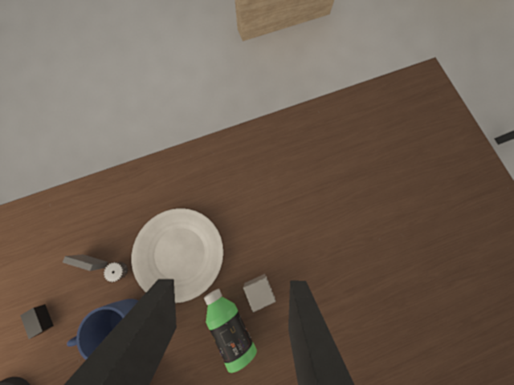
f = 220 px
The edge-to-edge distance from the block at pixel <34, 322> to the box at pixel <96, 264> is 3.9 inches.
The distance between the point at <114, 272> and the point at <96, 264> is 1.4 inches.
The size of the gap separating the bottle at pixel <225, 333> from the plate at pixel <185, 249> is 0.3 inches.
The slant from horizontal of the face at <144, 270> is 18 deg.
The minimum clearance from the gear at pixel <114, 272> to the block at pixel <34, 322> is 5.2 inches.
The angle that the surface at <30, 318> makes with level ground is 0 deg.
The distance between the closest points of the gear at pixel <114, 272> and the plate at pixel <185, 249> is 0.7 inches.
